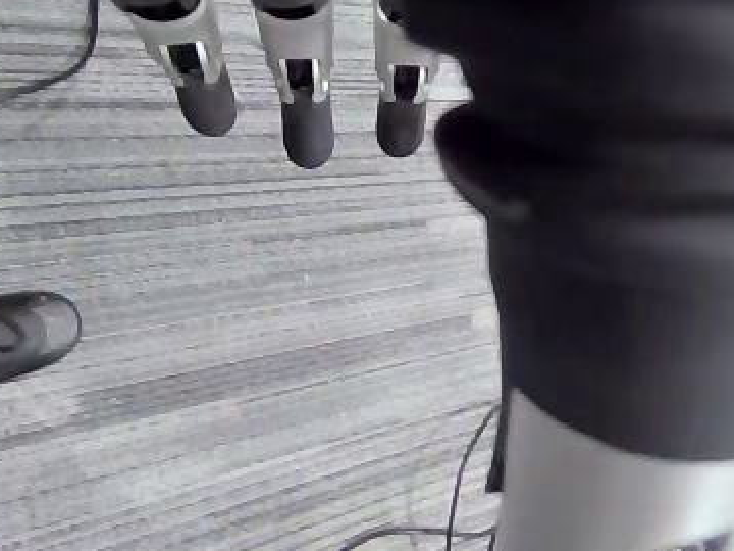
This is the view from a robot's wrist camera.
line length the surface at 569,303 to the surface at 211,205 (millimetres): 577
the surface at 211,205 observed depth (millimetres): 616
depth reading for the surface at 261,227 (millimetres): 639
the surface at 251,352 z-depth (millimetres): 642
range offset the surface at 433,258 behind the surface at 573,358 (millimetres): 658
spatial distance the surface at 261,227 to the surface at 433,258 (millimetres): 211
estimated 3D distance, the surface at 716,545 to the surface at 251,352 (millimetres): 555
